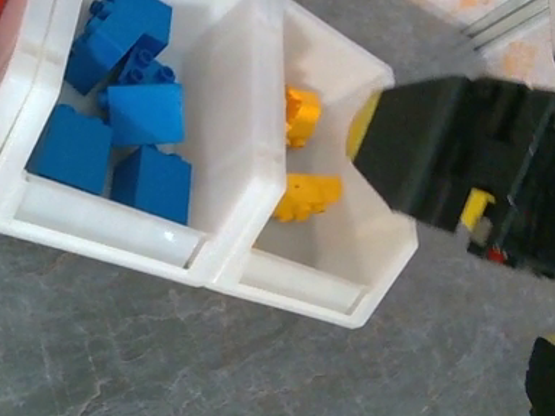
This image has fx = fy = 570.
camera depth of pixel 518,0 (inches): 30.3
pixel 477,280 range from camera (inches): 21.7
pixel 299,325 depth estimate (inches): 14.8
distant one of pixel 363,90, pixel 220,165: pixel 363,90
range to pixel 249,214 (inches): 11.0
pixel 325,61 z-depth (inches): 15.3
